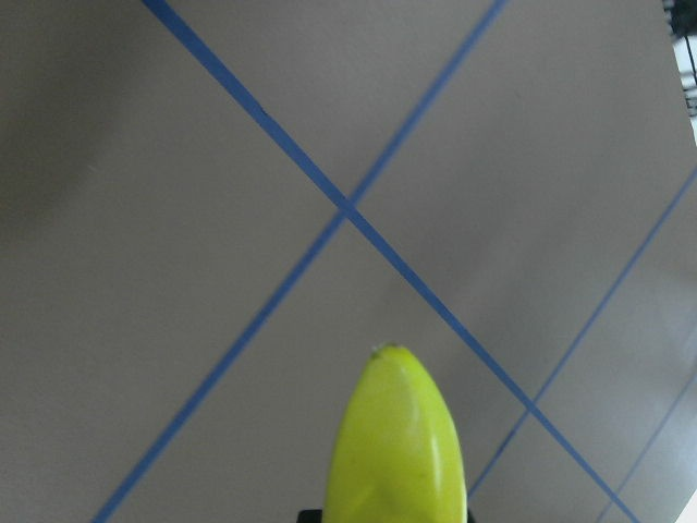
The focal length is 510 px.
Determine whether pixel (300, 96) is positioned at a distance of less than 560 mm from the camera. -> yes
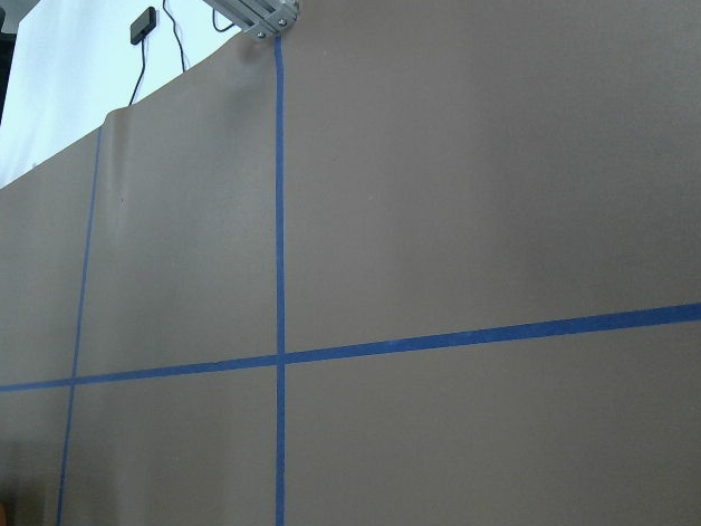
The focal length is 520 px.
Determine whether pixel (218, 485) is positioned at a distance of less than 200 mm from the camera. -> no
